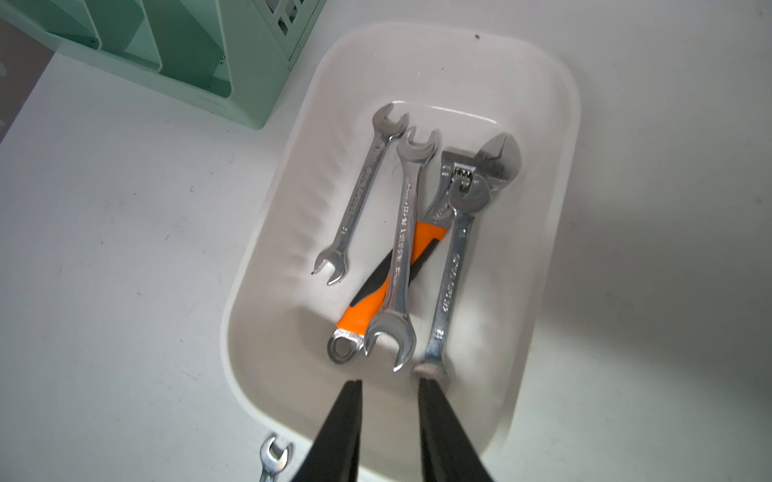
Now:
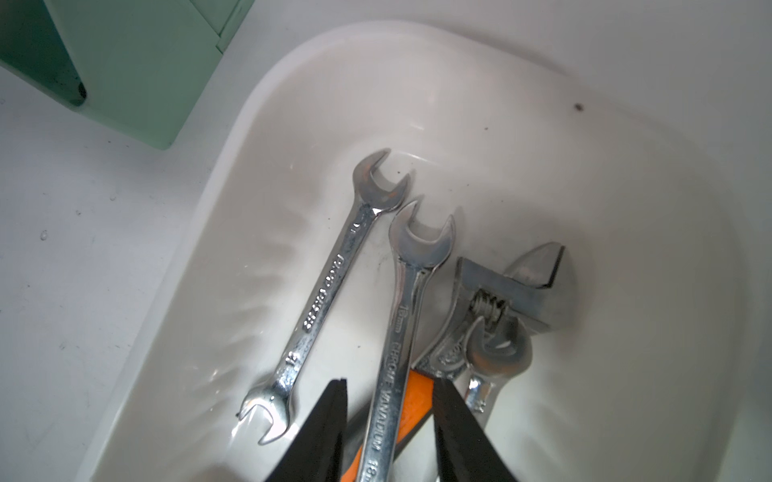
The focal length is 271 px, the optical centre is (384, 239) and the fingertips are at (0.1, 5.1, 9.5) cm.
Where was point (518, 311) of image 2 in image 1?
[482, 174]
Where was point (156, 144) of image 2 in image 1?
[254, 126]
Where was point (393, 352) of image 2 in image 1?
[404, 209]
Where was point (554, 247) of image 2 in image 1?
[501, 136]
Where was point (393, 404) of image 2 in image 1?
[407, 237]
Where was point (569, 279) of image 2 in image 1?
[512, 153]
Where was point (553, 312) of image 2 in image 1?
[504, 172]
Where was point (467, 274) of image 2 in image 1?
[447, 159]
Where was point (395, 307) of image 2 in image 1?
[404, 186]
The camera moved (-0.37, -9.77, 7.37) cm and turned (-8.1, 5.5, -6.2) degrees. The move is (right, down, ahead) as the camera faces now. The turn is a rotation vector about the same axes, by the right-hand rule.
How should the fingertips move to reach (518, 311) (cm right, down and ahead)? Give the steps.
Match in image 1: (482, 174)
Lens distortion: small
Without the rotation = (482, 174) rotated by (8.1, -5.5, 6.2) degrees = (465, 145)
Shift in y = 145 - 311 = -166 px
Pixels from centre = 145 - 239 = -94 px
Depth = (focal length * move down - pixels from centre * move ahead) / shift = (271 * (-9.77) - (-94) * 7.37) / (-166) = (-2647.67 - (-692.78)) / (-166) = -1954.89 / (-166) = 11.8 cm
Right of the camera ≈ 5.9 cm
Down from the camera ≈ 2.9 cm
From the fingertips = (right, down, depth) - fingertips = (5.9, 2.9, 11.8) - (0.1, 5.1, 9.5) = (5.8, -2.2, 2.3) cm
Between the fingers? no
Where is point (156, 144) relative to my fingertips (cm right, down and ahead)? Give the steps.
Match in image 1: (254, 126)
Lens distortion: small
Without the rotation = (254, 126) rotated by (8.1, -5.5, 6.2) degrees = (225, 53)
Shift in y = 53 - 144 = -91 px
Pixels from centre = 53 - 239 = -186 px
Depth = (focal length * move down - pixels from centre * move ahead) / shift = (271 * (-9.77) - (-186) * 7.37) / (-91) = (-2647.67 - (-1370.82)) / (-91) = -1276.85 / (-91) = 14.0 cm
Right of the camera ≈ -11.8 cm
Down from the camera ≈ -4.6 cm
From the fingertips = (right, down, depth) - fingertips = (-11.8, -4.6, 14.0) - (0.1, 5.1, 9.5) = (-11.9, -9.7, 4.5) cm
Between the fingers? no
